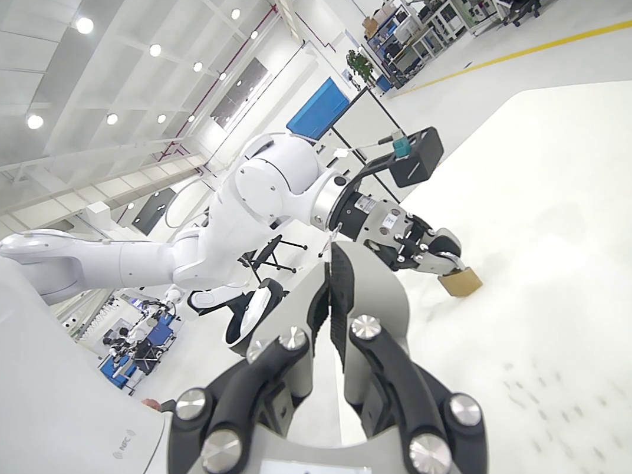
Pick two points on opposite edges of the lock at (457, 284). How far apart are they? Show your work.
Physical span: about 3.9 cm
Edge pixels: (445, 288), (478, 278)
Span in the image = sqrt((478 - 445)^2 + (288 - 278)^2) = 34 px
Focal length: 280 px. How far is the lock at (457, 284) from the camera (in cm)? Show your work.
Depth = focal length * physical span / span in the image = 280 * 3.9 / 34 = 32.1 cm
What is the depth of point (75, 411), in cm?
33.4
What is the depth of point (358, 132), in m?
2.070
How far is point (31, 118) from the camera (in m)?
2.914
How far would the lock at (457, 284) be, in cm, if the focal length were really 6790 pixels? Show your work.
Depth = focal length * physical span / span in the image = 6790 * 3.9 / 34 = 778.9 cm
